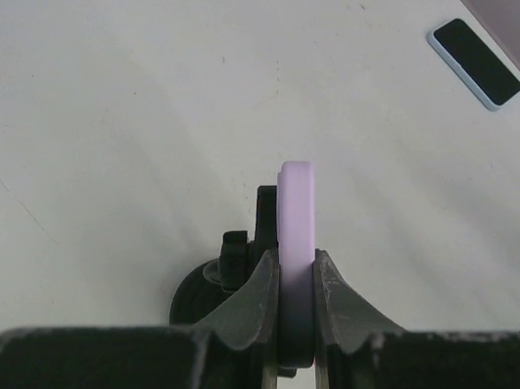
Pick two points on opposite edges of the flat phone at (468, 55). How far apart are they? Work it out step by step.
Actual size ≈ 14.5 cm
Opposite edges: (442, 26), (507, 100)
Apparent size = √((507 - 442)² + (100 - 26)²) = 98 px
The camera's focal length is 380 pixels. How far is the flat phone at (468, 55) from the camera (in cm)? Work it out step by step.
Distance from the camera = focal length × actual size / apparent size = 380 × 14.5 / 98 = 56.2 cm
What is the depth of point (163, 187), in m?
0.400
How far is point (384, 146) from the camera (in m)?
0.481
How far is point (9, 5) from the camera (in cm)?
42.5
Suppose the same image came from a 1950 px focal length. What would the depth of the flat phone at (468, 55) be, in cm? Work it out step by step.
Distance from the camera = focal length × actual size / apparent size = 1950 × 14.5 / 98 = 288.5 cm
